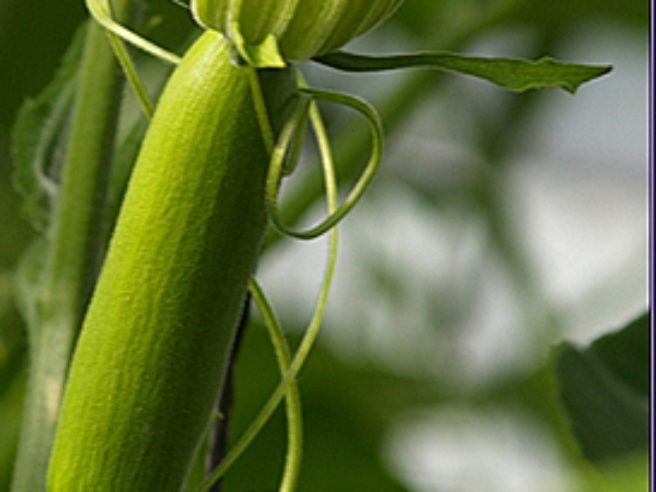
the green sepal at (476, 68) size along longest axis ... 57 mm.
